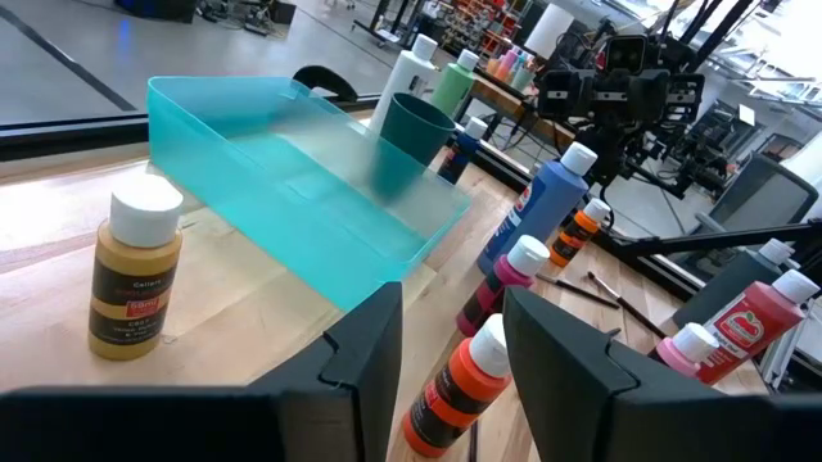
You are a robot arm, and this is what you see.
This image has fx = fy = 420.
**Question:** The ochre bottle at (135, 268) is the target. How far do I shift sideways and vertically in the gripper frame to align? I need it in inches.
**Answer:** 5.5 left / 1.0 down

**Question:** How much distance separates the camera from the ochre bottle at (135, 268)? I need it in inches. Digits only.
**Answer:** 7.6

